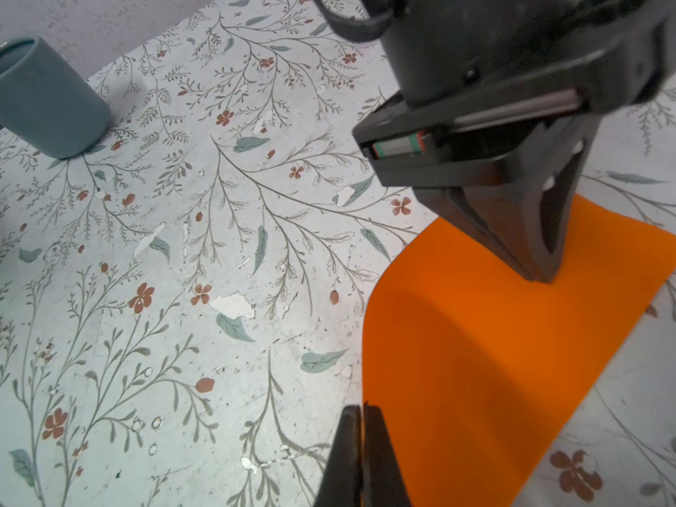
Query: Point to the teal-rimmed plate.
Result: I can't see the teal-rimmed plate here.
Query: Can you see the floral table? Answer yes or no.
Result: Yes.
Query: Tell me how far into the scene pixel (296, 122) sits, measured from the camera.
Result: Around 0.257 m.
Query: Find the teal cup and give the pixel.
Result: (36, 96)
